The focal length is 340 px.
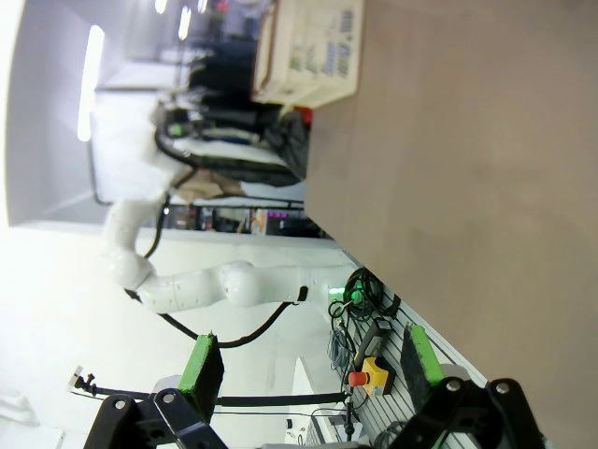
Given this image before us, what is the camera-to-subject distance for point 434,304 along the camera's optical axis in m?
0.431

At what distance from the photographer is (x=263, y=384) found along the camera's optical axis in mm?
2027

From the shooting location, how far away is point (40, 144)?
5.483ft

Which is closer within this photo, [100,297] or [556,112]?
[556,112]

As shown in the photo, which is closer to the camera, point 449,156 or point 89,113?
point 449,156

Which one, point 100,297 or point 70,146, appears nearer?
point 100,297

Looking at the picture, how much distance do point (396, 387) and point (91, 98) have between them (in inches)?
88.55

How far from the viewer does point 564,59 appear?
0.720ft

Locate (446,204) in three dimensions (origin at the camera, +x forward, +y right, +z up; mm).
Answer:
(419, 190, 37)

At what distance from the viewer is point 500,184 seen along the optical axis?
32.3 cm

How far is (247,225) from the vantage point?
2464 millimetres

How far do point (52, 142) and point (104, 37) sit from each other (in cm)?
75.7

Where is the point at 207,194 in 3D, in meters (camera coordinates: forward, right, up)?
(1.792, -0.486, 0.208)

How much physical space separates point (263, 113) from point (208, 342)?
1.715 meters

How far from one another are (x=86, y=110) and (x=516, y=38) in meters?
2.288

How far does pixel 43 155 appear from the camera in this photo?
67.66 inches

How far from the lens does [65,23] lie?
5.184 ft
